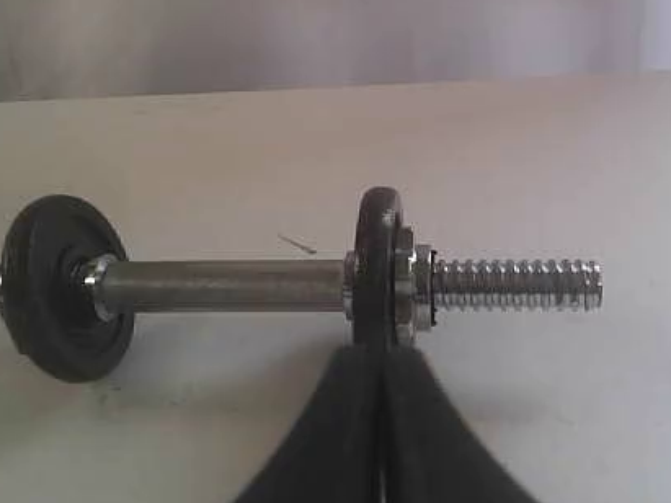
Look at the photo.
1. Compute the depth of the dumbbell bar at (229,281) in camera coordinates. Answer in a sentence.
It's about 0.386 metres away.
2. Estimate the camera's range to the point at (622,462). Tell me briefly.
0.356 metres.
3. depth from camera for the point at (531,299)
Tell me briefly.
0.368 metres from the camera.
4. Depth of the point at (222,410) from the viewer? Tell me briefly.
About 0.400 metres from the camera.
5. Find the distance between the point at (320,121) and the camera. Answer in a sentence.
I'd estimate 0.680 metres.
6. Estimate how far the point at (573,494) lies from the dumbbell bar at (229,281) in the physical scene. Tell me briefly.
Around 0.178 metres, point to point.
